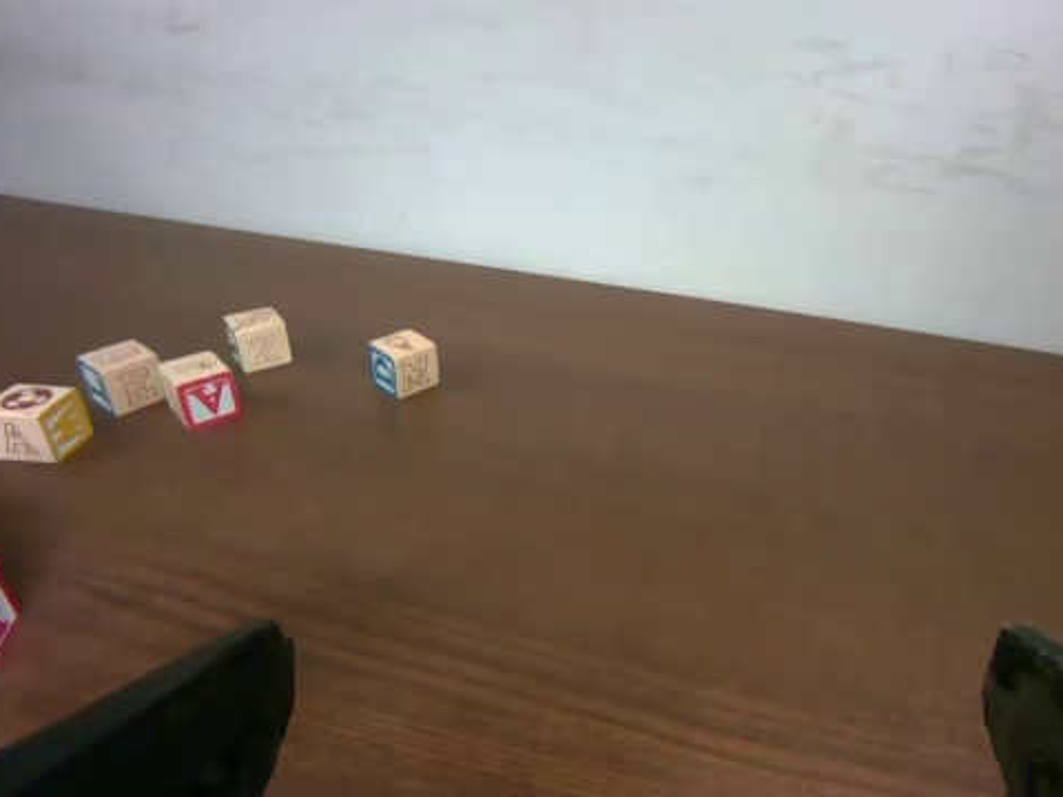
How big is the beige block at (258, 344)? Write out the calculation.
Actual size ~ 3.9 cm
Edge pixels: (251, 310), (264, 368)
Size in pixels = sqrt((264 - 251)**2 + (368 - 310)**2) = 59 px
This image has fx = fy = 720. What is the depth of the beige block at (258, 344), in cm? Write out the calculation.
Depth = focal length * actual size / size in pixels = 720 * 3.9 / 59 = 47.6 cm
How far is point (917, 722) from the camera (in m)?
0.281
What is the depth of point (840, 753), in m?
0.267
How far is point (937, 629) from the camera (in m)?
0.324
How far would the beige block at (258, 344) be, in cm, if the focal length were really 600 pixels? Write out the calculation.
Depth = focal length * actual size / size in pixels = 600 * 3.9 / 59 = 39.7 cm
